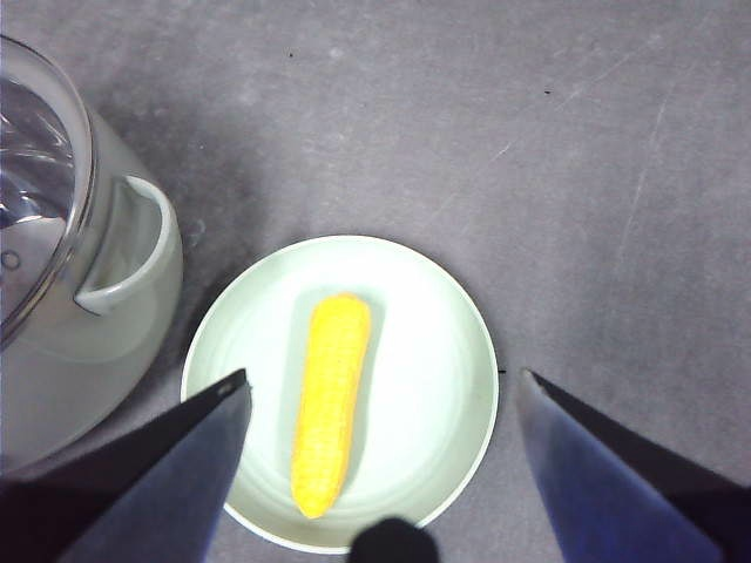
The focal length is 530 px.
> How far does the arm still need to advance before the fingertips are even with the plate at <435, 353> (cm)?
20.5 cm
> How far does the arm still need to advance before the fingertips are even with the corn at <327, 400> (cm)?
15.5 cm
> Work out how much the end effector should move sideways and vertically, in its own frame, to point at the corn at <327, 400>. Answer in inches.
1.3 in to the left and 4.3 in down
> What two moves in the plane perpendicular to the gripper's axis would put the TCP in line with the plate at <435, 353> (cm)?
3.6 cm to the right and 10.6 cm down
